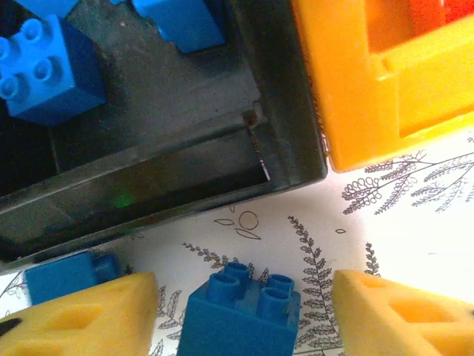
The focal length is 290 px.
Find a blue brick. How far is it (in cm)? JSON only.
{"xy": [58, 278], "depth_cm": 9.1}
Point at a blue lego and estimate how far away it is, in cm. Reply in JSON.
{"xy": [238, 315], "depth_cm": 7.8}
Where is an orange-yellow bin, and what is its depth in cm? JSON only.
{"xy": [394, 89], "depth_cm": 5.8}
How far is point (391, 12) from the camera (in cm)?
9.8
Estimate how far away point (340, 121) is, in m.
0.062
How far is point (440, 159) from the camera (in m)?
0.096
